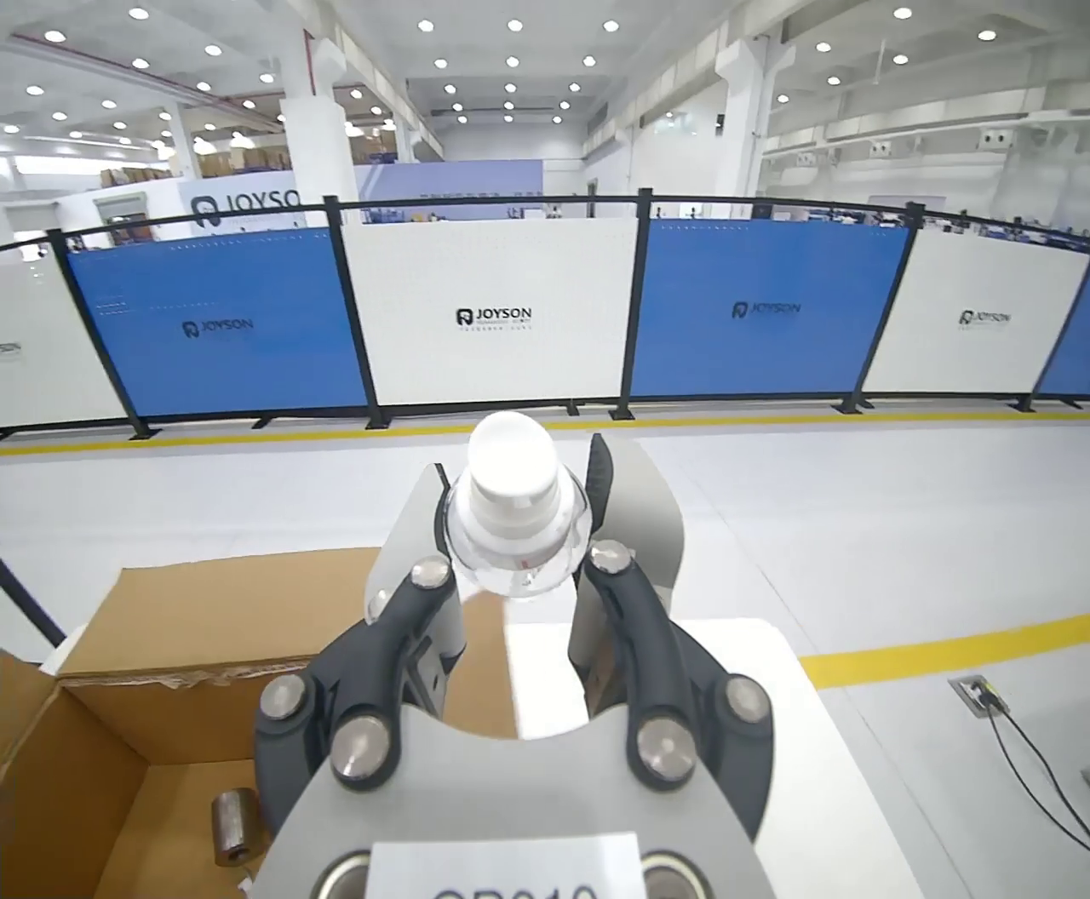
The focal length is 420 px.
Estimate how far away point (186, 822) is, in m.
0.349
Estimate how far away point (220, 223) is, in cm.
204.2
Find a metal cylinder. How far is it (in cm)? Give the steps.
Position in the image: (232, 824)
Edge pixels: (233, 789), (241, 863)
Size in the image = √((241 − 233)² + (863 − 789)²) = 74 px
Real size ≈ 5.9 cm
Depth = focal length × real size ÷ size in the image = 420 × 5.9 ÷ 74 = 33.5 cm
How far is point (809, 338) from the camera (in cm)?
238.7
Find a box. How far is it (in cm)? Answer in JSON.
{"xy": [169, 613], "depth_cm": 36.1}
